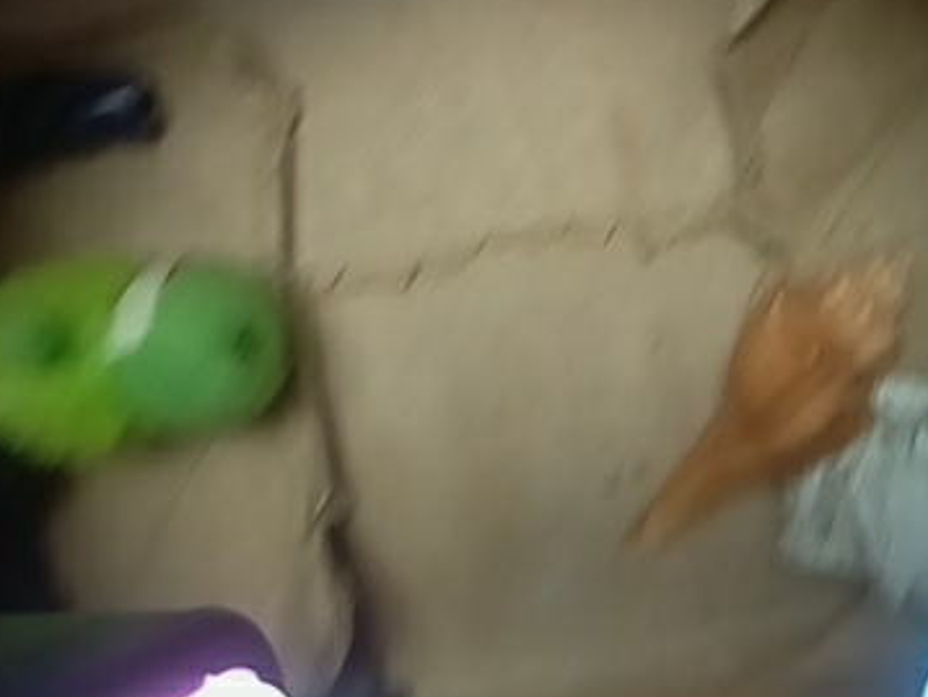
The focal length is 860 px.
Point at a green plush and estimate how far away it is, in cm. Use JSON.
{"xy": [92, 356], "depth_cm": 15.5}
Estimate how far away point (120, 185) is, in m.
0.19
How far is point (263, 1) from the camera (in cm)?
18.5
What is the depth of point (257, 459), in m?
0.19
